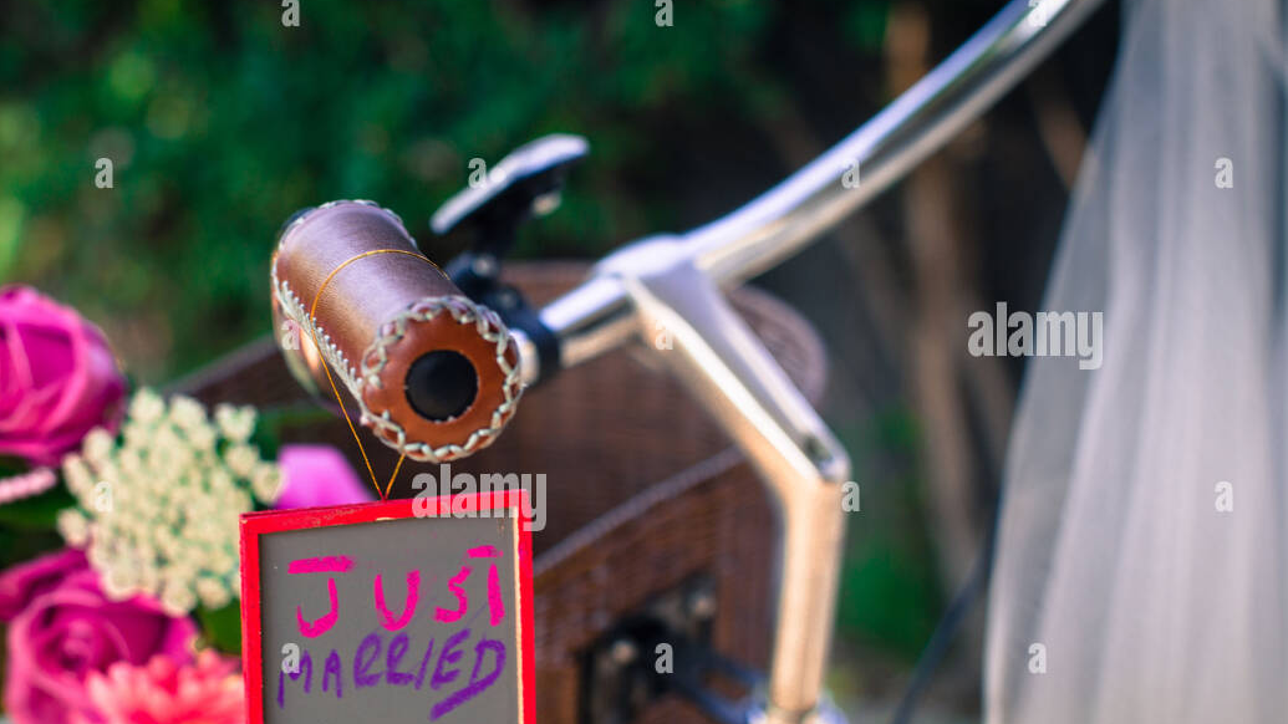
how far apart the brown leather handlebar grip seen at (392, 331) and the red framed sign seen at (388, 646)
98 millimetres
How far from the camera would you say the brown leather handlebar grip seen at (392, 331) is?
386 millimetres
Which has the lower depth value, the red framed sign seen at (388, 646) or the bouquet of flowers seen at (24, 559)?
the red framed sign
Between the spot at (452, 641) and the spot at (153, 626), what's closest to the camera?
the spot at (452, 641)
Where along the depth axis is the spot at (1248, 198), counting from the camera?
669 millimetres
Check whether the distance from the camera to the white cluster flower seen at (167, 500) is below 700 millimetres.
yes
distance from camera to the spot at (1201, 375)?
678 millimetres
Using depth, how far is the bouquet of flowers seen at (24, 559) from the white cluster flower seen at (167, 500)?
78 millimetres
